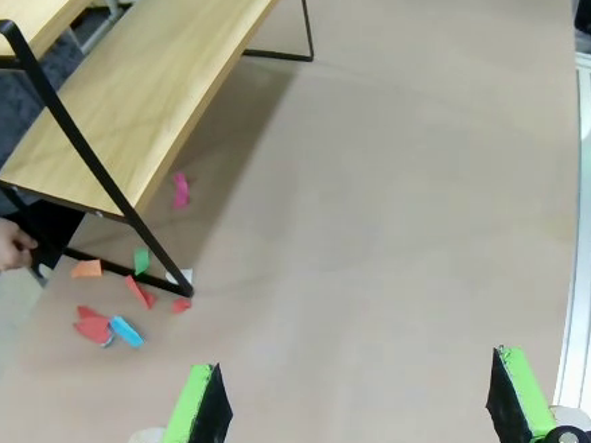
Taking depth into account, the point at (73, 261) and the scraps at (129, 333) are 144mm apart.
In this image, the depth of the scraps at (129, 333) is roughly 509mm.
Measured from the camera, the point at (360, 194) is 567mm away.
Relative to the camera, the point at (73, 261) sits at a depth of 581mm.
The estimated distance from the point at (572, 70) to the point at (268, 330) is 579mm.
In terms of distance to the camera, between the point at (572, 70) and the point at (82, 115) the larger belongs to the point at (572, 70).
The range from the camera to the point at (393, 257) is 516mm.
